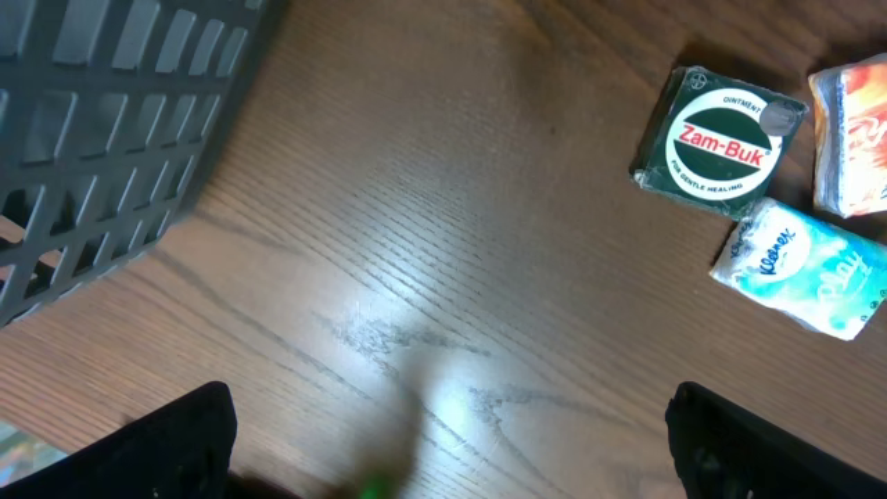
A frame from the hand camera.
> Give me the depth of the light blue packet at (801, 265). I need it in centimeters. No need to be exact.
23 cm from the camera.
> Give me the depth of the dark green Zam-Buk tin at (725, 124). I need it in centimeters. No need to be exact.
23 cm from the camera.
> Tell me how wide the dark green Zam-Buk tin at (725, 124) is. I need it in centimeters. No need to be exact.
6 cm wide.
